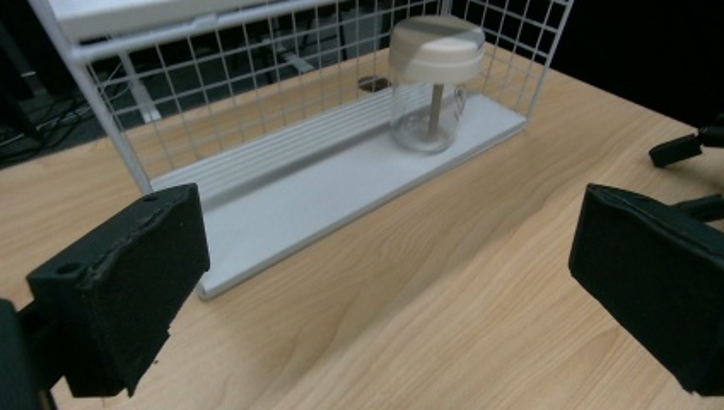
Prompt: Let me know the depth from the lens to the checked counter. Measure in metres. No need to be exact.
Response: The camera can't see the checked counter from here.

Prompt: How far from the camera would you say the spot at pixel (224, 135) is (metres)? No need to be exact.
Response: It's about 0.42 m away.

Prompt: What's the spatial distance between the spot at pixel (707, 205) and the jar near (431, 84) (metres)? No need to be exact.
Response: approx 0.27 m

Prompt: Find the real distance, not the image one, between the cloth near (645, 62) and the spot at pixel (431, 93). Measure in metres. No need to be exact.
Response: I can't tell, because I don't see any cloth.

